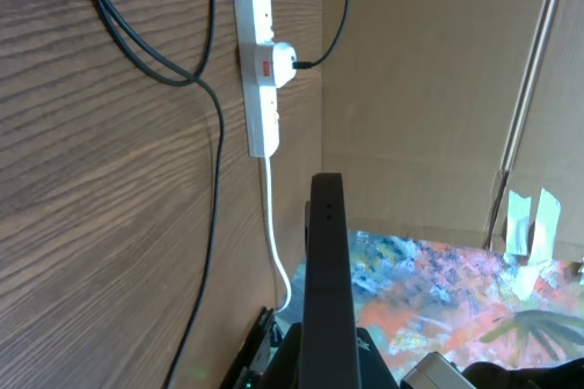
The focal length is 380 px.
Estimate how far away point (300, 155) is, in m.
0.759
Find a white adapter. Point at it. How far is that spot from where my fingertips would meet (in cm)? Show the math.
Where the fingertips would meet: pixel (331, 342), depth ~ 9.5 cm
White adapter: pixel (268, 57), depth ~ 44.1 cm
Forward = object depth - fingertip depth = 44.1 - 9.5 = 34.6 cm
Right of the fingertips ~ -7.7 cm
Down from the fingertips ~ -21.2 cm
Distance = sqrt(forward**2 + right**2 + down**2) = sqrt(34.6**2 + (-7.7)**2 + (-21.2)**2) = 41.3 cm
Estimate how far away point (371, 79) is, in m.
0.825
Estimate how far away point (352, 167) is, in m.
0.925
